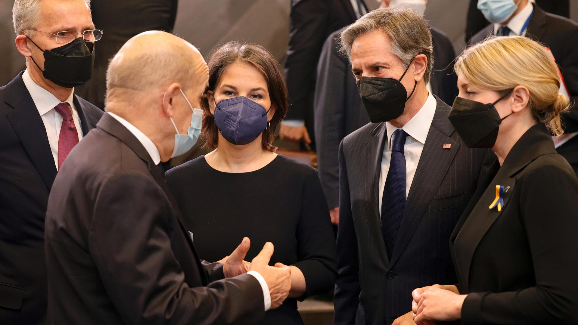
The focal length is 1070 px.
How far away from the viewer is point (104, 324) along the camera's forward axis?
3176 millimetres

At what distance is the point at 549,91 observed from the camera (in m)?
3.86

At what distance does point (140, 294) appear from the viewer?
118 inches

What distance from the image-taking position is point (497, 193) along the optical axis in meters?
3.76

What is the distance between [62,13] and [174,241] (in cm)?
236

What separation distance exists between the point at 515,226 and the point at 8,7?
16.7 ft

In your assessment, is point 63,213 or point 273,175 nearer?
point 63,213

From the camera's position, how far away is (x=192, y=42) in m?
8.20

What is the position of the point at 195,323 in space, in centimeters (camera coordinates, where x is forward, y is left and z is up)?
(313, 27, -47)

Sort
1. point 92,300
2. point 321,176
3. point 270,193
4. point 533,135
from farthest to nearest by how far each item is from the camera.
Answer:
point 321,176 > point 270,193 > point 533,135 > point 92,300

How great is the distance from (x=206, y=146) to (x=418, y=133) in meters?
1.21

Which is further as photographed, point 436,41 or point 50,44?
point 436,41

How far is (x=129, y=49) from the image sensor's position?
343 cm

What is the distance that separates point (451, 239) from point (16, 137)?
2.13 metres

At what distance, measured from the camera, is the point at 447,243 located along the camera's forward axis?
4418mm

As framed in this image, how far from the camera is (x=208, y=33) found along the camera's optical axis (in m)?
8.28

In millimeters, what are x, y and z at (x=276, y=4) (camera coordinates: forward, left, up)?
(8414, 96, 1246)

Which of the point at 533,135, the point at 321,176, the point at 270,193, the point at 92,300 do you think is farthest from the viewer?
the point at 321,176

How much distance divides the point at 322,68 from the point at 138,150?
4890 millimetres

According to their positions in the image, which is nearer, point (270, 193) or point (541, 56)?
point (541, 56)

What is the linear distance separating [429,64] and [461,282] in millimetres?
1312

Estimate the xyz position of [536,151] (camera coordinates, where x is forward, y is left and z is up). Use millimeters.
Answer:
(3707, -860, 37)

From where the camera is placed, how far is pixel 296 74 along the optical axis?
8.46 m
